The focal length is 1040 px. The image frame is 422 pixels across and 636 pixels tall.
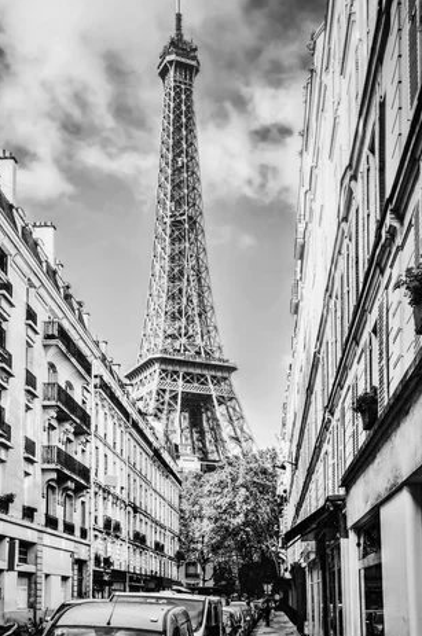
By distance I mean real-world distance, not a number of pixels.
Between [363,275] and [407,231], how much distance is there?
13.8ft

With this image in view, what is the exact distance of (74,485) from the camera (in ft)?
152

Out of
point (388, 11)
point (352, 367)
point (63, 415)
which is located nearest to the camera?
point (388, 11)

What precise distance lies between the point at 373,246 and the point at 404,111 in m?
2.70

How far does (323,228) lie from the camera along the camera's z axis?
30.1m

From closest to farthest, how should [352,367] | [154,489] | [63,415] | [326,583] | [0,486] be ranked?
[352,367]
[326,583]
[0,486]
[63,415]
[154,489]

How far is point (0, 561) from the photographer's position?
114 ft

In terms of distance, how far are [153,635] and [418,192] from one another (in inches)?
221

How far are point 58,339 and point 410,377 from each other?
34.5 metres

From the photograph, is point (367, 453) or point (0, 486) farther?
point (0, 486)

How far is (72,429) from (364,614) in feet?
106

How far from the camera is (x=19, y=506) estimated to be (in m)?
37.8

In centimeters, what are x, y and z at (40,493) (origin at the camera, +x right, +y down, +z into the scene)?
(-673, 695, 4091)

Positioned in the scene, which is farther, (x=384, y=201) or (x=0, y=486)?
(x=0, y=486)

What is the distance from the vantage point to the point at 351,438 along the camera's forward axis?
2060cm

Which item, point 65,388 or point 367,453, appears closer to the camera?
point 367,453

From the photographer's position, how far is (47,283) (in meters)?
43.3

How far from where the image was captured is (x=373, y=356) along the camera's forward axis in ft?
53.4

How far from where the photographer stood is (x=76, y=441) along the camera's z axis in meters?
48.1

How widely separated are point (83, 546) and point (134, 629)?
37.7m

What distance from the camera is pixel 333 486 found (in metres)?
26.7

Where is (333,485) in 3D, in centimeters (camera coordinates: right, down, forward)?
(313, 430, 2667)

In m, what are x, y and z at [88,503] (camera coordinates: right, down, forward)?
(-5.84, 8.86, 49.47)
